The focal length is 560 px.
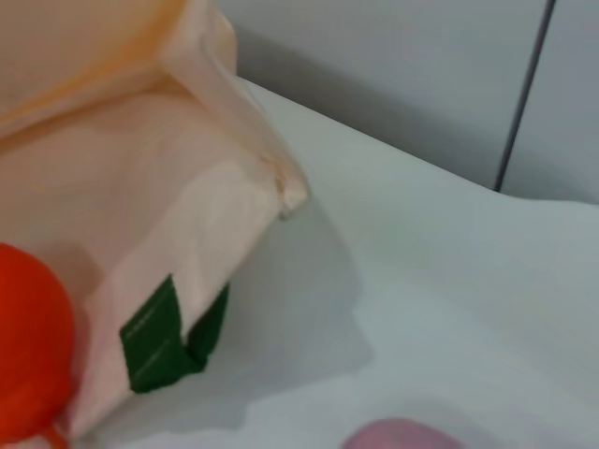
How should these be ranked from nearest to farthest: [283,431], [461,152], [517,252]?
[283,431], [517,252], [461,152]

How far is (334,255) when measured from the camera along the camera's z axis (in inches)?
11.99

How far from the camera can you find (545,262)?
0.297 meters

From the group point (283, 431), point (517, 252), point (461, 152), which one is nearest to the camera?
point (283, 431)

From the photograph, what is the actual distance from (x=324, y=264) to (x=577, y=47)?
167 mm

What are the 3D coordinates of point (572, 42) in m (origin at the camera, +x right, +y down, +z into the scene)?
(0.133, -0.091, 0.285)

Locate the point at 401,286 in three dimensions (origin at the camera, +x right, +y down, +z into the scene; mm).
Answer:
(49, 31, 290)

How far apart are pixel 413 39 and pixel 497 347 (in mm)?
190

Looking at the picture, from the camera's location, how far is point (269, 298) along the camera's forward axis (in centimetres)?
28.9

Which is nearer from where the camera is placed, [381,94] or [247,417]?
[247,417]

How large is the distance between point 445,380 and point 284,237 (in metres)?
0.115

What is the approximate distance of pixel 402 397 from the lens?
252mm

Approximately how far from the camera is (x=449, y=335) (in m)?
0.270

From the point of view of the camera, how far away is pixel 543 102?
1.032ft

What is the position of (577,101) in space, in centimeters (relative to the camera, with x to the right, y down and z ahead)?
(14.2, -6.5, 30.1)

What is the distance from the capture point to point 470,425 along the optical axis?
242 millimetres

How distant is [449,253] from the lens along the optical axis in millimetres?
302

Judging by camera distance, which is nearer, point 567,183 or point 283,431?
point 283,431

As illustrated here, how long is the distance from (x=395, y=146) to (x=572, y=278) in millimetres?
158

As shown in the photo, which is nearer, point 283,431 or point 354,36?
point 283,431

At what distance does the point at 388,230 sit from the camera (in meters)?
0.315

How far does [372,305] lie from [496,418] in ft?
0.247

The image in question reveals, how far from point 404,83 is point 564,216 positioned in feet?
0.423
